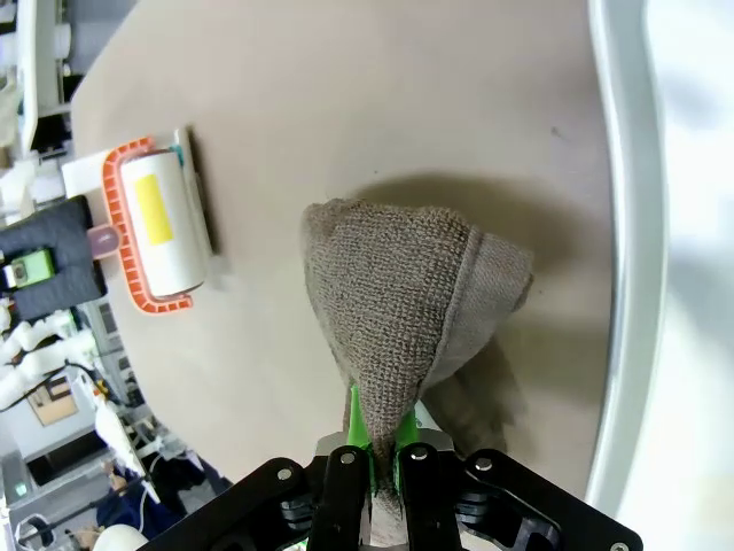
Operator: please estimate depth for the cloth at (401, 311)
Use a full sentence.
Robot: The photo places the cloth at (401, 311) at a depth of 11.2 centimetres.
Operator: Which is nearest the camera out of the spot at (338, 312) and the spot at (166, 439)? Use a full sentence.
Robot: Checking the spot at (338, 312) against the spot at (166, 439), the one with less depth is the spot at (338, 312).
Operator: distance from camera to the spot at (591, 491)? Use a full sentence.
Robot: The camera sees the spot at (591, 491) at a depth of 14.0 centimetres.
